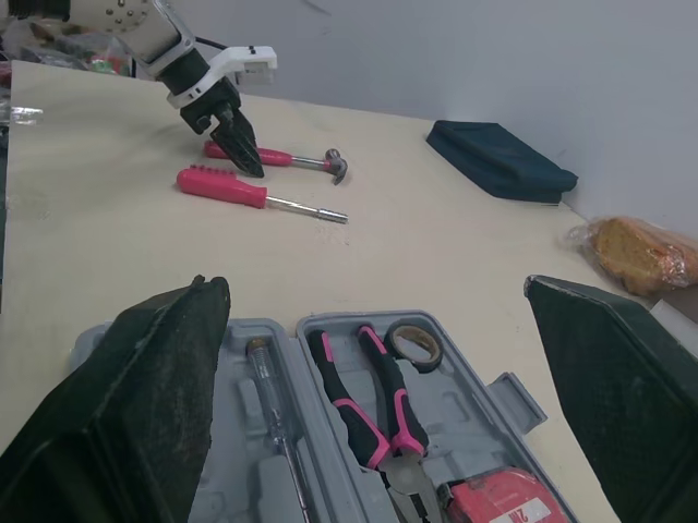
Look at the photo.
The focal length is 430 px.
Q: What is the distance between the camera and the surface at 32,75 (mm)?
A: 535
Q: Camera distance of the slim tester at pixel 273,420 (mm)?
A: 240
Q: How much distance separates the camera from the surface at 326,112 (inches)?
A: 30.8
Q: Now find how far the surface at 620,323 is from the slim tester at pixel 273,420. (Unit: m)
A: 0.209
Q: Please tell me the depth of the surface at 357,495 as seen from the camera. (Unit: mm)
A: 214
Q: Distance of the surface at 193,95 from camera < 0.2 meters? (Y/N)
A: N
